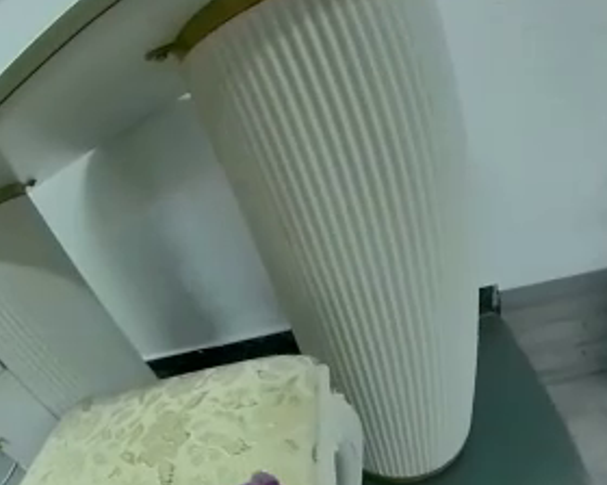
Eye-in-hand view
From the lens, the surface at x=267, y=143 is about 294 mm away.
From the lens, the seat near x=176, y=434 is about 227 mm away.
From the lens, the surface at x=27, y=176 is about 513 mm away.
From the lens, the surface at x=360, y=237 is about 312 mm away.
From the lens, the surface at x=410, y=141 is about 282 mm away.
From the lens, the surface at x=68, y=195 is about 762 mm away.
